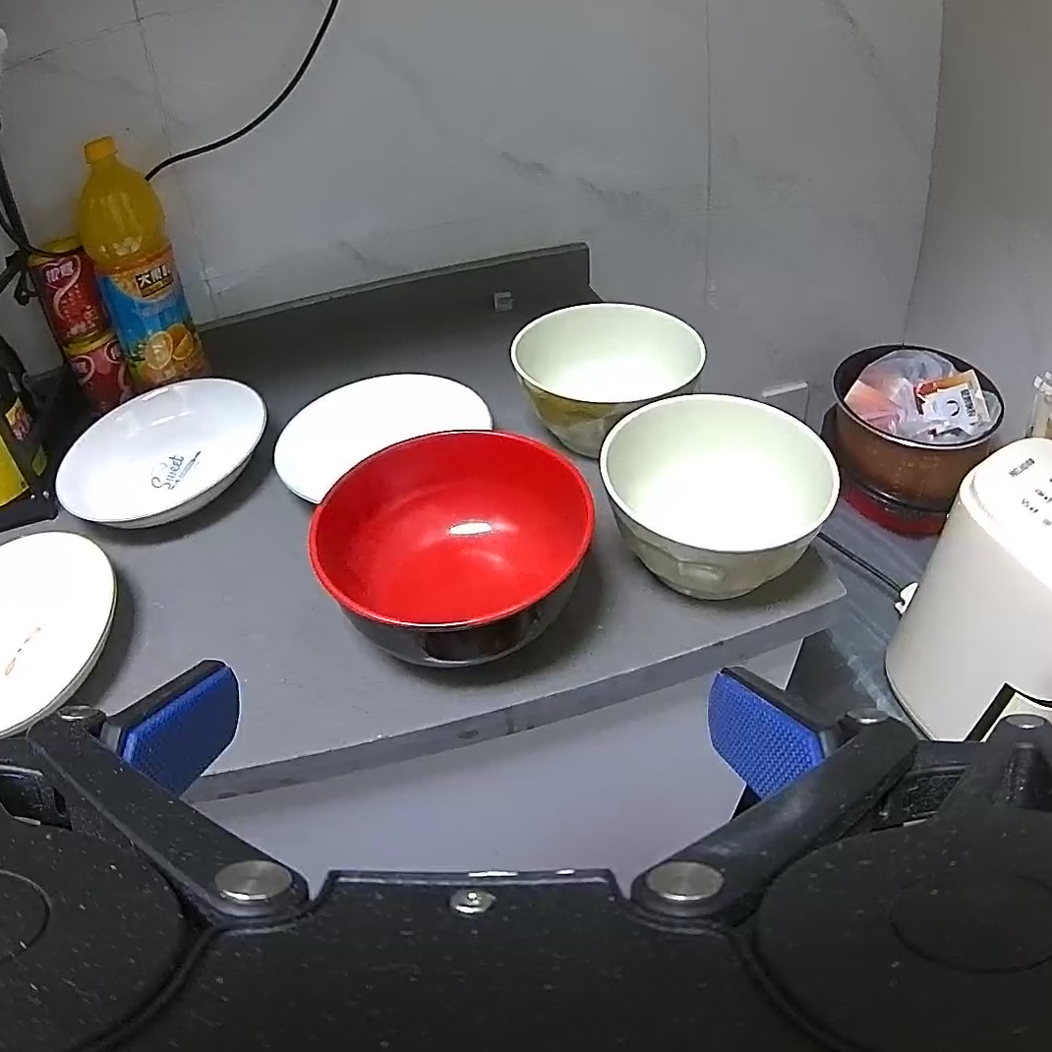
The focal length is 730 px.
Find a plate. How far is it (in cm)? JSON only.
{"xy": [361, 418], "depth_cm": 59.4}
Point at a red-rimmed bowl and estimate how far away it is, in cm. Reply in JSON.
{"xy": [448, 547], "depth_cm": 45.8}
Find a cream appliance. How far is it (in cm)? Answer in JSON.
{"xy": [1043, 564], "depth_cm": 40.8}
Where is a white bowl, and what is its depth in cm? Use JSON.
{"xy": [164, 453], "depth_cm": 60.6}
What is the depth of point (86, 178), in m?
0.575
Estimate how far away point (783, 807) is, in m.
0.066
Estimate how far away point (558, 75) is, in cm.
63.4
